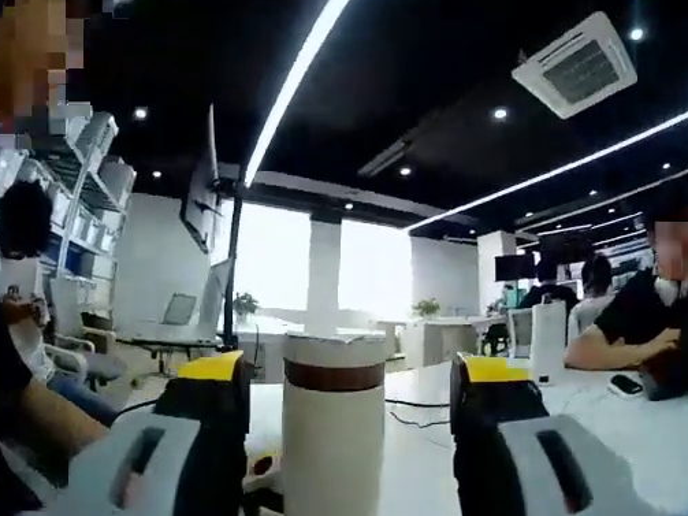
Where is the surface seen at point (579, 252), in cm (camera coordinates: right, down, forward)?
(229.2, 2.3, 213.1)

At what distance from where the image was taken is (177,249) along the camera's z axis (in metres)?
4.026

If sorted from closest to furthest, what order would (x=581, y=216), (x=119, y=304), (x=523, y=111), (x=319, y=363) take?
(x=319, y=363), (x=523, y=111), (x=119, y=304), (x=581, y=216)

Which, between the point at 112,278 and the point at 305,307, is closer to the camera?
the point at 112,278

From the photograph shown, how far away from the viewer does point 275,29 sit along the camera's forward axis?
171.3cm

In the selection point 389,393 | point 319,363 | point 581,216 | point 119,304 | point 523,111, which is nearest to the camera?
point 319,363

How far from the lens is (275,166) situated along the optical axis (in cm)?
403.6

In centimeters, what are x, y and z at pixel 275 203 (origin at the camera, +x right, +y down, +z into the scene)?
(-122.5, -96.5, 499.6)

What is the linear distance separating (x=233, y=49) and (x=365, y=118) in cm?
163.3

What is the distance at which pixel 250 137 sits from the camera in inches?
125.69

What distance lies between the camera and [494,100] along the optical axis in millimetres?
2344

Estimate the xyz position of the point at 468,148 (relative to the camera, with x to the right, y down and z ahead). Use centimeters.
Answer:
(161.7, -138.4, 328.8)

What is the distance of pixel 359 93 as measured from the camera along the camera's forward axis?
2.550 metres

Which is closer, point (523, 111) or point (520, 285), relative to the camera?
point (523, 111)

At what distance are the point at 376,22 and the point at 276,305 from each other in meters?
4.190

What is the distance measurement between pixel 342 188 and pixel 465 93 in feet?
8.541

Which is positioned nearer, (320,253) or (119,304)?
(119,304)

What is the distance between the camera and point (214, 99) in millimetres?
2490

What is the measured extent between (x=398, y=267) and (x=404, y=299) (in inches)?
26.31

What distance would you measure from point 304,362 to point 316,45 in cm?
201.8

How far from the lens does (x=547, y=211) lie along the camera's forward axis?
4841 millimetres

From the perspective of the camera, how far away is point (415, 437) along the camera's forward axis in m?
0.418

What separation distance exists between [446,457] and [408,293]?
18.572 ft
